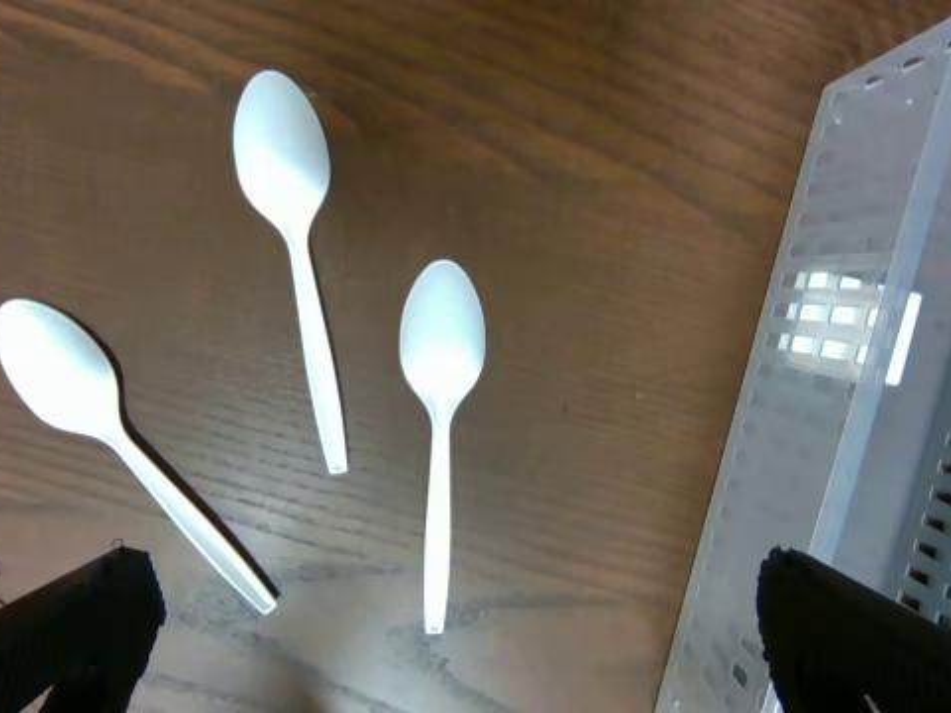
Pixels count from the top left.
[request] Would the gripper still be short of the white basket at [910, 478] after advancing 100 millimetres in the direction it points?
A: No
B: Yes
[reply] B
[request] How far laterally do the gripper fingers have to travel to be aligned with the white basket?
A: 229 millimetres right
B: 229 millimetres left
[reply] A
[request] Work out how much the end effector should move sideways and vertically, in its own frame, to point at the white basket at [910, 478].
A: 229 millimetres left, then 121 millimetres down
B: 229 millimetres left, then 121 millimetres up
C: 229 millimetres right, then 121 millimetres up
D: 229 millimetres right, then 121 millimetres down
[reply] D
